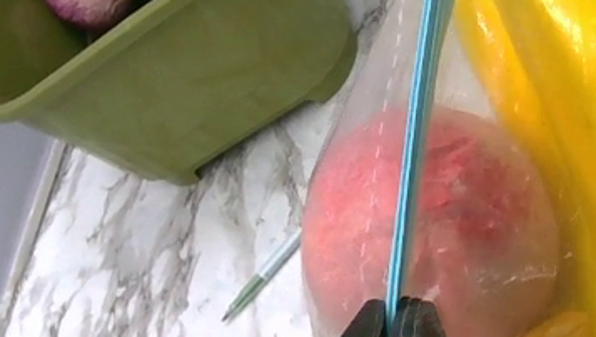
Which lies at the greater depth: point <264, 40> or point <384, 160>?
Point <264, 40>
What's the depth of point <189, 332> in this frame?
58.2 cm
Find the real distance, not the image one, between point <384, 160> and point <256, 266>.
39.8 cm
What's the camera's distance to point <461, 0>?
18.7 cm
Point <573, 54> and point <256, 266>: which is further from the camera?
Point <256, 266>
Tell me how far into the scene point <326, 249> sits, measured from the camera.
19.2 cm
